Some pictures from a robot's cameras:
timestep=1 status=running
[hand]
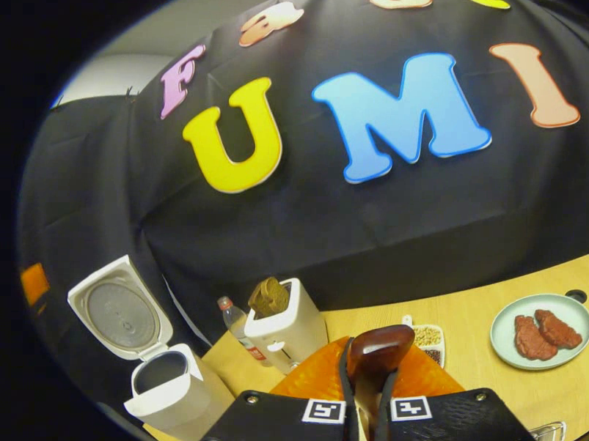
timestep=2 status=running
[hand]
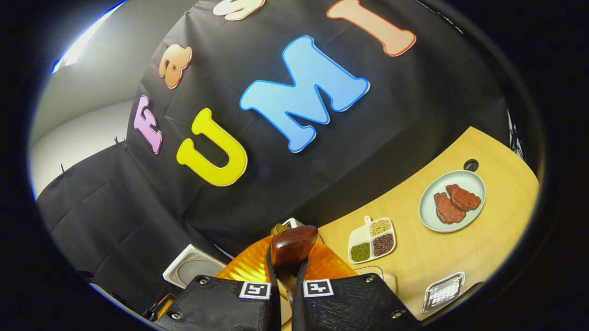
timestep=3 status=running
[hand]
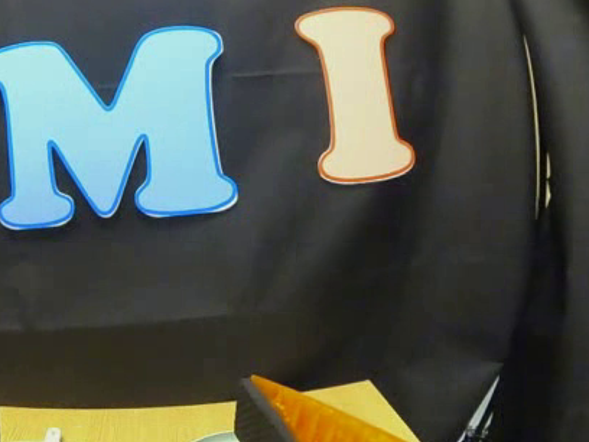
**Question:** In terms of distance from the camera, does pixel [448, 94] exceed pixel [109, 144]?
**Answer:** Yes.

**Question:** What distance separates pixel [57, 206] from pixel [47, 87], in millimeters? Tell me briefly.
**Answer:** Best guess: 190 mm.

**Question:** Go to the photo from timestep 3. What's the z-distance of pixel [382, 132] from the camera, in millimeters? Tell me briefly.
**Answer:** 714 mm, roughly.

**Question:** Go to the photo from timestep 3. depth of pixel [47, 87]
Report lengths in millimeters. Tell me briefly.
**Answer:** Around 538 mm.

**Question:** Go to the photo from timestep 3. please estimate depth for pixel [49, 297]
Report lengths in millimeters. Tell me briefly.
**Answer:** 578 mm, roughly.

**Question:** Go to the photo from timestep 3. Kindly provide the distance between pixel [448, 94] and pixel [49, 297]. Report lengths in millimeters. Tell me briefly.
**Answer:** 726 mm

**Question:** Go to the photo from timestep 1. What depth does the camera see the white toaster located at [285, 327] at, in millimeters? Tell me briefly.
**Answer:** Estimated at 380 mm.

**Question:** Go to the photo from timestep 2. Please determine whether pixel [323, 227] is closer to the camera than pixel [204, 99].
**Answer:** No.

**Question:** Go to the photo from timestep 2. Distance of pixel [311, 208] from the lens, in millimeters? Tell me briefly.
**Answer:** It's about 618 mm away.

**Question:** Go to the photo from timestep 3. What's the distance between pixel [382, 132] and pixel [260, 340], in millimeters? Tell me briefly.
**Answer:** ~402 mm

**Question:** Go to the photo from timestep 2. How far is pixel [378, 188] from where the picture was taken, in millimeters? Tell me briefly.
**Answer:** Pixel [378, 188] sits about 529 mm away.

